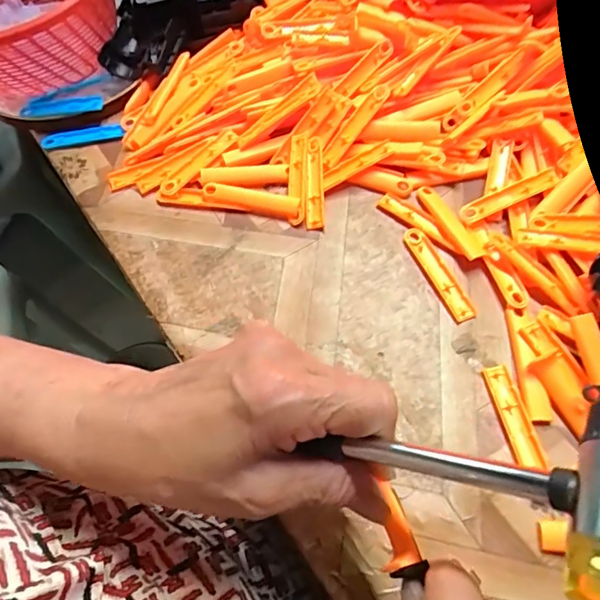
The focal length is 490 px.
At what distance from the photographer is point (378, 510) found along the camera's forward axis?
20.9 cm

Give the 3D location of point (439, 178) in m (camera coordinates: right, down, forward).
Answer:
(0.105, -0.092, 0.367)

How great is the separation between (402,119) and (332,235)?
113 millimetres

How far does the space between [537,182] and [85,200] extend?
1.127 feet

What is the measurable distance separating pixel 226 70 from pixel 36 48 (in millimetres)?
147

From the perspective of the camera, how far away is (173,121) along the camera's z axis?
402mm

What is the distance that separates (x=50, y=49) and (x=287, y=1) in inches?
8.06

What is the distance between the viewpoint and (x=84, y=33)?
15.81 inches

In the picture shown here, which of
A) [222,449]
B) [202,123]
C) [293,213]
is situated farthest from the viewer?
[202,123]

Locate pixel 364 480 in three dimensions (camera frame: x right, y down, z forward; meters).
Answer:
(0.027, 0.076, 0.206)

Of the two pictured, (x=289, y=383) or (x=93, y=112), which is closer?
(x=289, y=383)

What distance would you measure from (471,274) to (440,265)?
22 millimetres

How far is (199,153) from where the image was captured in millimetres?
391

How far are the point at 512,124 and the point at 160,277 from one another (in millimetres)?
282

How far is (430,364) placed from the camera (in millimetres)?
302

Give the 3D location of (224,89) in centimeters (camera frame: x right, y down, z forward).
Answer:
(-6.2, -17.1, 39.7)

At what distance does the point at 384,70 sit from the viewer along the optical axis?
384mm

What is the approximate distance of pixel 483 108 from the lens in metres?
0.37

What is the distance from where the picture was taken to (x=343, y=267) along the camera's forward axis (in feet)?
1.12

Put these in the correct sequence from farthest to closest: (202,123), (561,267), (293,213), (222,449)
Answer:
(202,123), (293,213), (561,267), (222,449)

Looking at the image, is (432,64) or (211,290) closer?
(211,290)

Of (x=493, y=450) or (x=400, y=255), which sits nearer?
(x=493, y=450)

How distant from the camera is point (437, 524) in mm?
255
